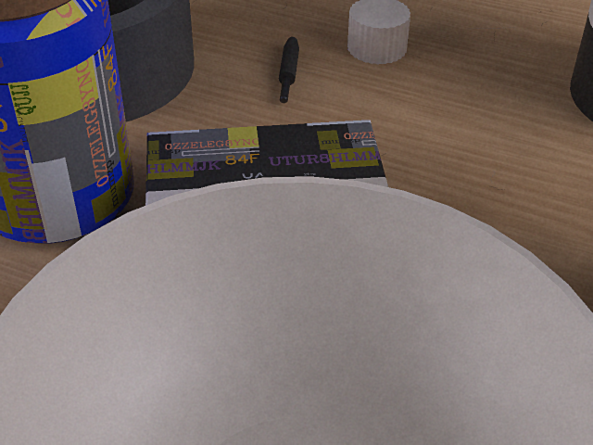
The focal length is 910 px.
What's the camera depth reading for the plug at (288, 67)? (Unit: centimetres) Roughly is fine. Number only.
44

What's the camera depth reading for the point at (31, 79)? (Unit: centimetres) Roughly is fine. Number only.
30

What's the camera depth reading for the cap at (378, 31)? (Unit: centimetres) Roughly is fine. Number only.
45

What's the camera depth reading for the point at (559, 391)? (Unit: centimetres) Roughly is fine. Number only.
27

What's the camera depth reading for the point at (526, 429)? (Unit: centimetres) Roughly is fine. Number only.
27

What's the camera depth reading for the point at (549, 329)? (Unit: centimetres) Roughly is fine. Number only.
27

